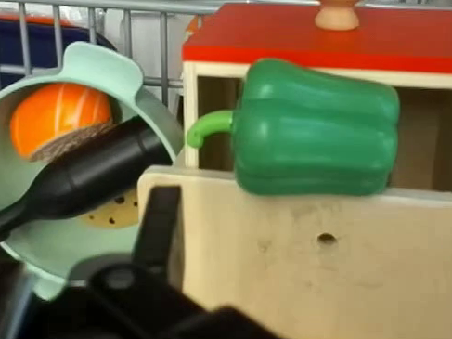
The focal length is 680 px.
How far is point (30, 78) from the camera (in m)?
0.322
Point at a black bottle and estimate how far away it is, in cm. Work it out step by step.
Location: (86, 177)
Endpoints: (59, 158), (87, 211)
Apparent span = sqrt((87 - 59)**2 + (211 - 158)**2) = 60 px
Actual span ~ 3.0 cm
Distance = focal length * actual span / apparent span = 680 * 3.0 / 60 = 34.0 cm
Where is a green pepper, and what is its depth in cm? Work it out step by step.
Location: (313, 120)
Endpoints: (209, 113), (394, 157)
Apparent span = sqrt((394 - 209)**2 + (157 - 113)**2) = 190 px
Actual span ~ 6.6 cm
Distance = focal length * actual span / apparent span = 680 * 6.6 / 190 = 23.6 cm
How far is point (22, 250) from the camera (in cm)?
36.4
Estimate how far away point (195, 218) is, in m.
0.266
